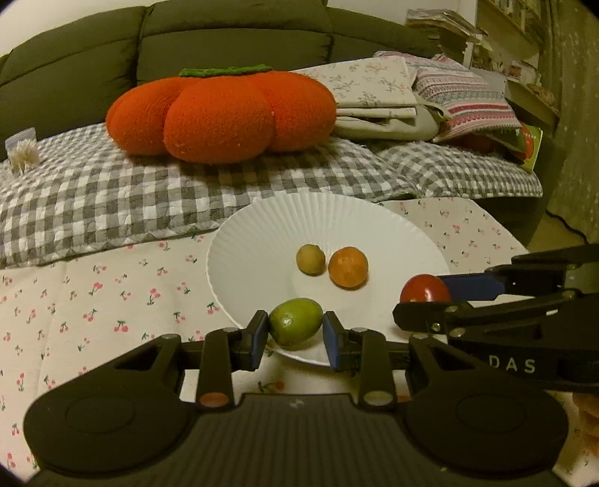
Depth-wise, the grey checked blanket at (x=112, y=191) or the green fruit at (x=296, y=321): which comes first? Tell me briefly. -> The green fruit.
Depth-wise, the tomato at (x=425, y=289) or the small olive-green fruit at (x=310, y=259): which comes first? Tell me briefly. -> The tomato.
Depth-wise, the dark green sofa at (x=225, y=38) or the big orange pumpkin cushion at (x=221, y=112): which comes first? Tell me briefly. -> The big orange pumpkin cushion.
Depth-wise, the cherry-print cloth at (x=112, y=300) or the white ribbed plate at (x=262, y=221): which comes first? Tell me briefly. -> The cherry-print cloth.
